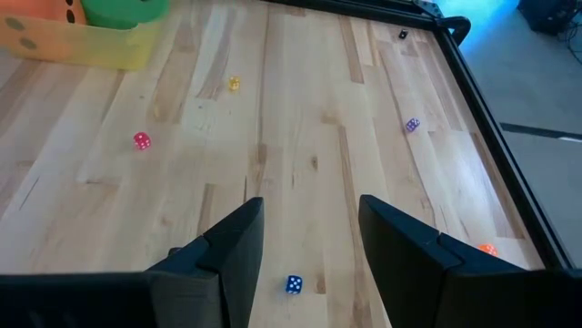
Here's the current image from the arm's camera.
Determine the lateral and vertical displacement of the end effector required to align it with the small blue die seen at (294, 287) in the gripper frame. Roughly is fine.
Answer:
0.01 m to the left; 0.15 m down.
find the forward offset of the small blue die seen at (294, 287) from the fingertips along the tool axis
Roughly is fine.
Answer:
Approximately 0.12 m.
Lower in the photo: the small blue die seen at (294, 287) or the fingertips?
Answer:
The small blue die seen at (294, 287).
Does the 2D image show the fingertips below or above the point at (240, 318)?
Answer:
Above.
